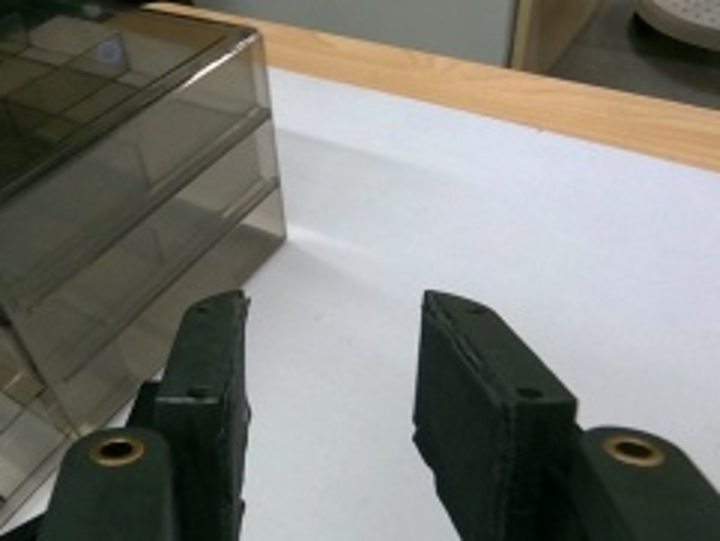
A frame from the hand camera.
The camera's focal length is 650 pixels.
Q1. Kindly provide the distance between the spot at (640, 339) and the spot at (518, 144). Measure in mm. A rough figure will do.
A1. 135 mm.

Q2. Estimate how far from the lens the spot at (258, 393) is. Measure in mm. A rough figure will do.
A2. 244 mm.

Q3. Give me the depth of the spot at (309, 22). Measure in mm. A rough figure will do.
A3. 1551 mm.

Q4. Give me the depth of the spot at (288, 324). Measure in mm. A rough figure will do.
A4. 269 mm.

